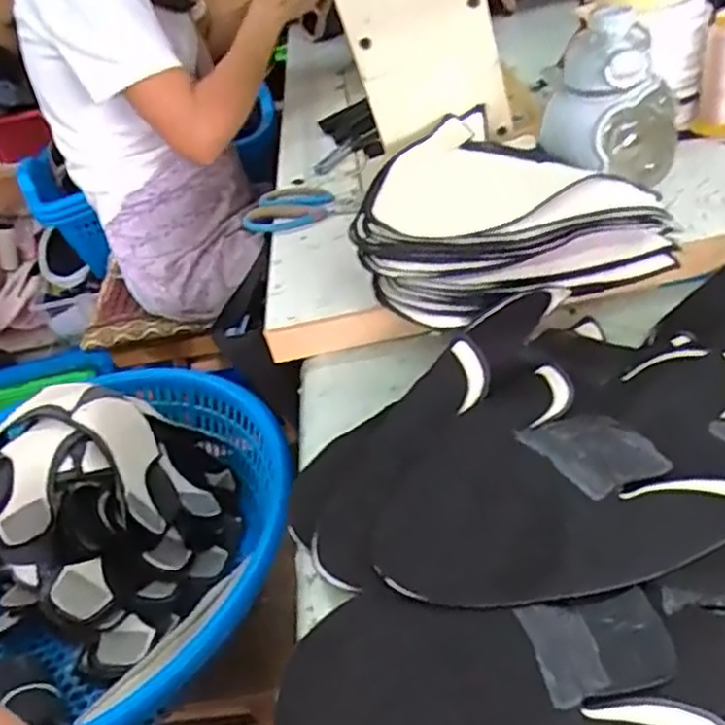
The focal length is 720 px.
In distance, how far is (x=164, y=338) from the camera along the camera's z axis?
1.176 m

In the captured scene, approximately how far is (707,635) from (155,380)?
0.781 metres

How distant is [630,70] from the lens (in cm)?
61.7

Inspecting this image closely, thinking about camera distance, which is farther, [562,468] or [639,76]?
[639,76]

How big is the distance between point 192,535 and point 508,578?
0.519 metres

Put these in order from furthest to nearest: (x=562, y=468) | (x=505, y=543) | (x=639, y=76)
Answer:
1. (x=639, y=76)
2. (x=562, y=468)
3. (x=505, y=543)

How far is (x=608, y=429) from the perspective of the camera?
1.575ft

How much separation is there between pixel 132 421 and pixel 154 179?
1.435 ft

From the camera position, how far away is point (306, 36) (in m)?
1.475

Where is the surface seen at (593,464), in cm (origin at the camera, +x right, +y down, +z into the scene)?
(14.6, 6.4, 45.3)

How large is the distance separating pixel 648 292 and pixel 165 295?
0.747 metres

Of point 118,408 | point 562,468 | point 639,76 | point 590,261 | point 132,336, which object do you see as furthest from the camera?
point 132,336

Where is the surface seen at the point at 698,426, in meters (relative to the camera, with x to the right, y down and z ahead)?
(0.219, 0.042, 0.468)

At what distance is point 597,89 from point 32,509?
0.686 meters

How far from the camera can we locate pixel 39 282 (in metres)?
2.154

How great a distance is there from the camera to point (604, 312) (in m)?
0.617

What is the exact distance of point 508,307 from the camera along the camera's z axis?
547mm

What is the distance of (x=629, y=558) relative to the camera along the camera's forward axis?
15.07 inches

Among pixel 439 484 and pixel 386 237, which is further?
pixel 386 237

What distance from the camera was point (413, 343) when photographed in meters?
0.638

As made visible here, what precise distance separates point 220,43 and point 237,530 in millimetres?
981

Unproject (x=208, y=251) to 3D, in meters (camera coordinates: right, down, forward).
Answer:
(-0.236, -0.171, 1.101)

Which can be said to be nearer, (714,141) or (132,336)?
(714,141)
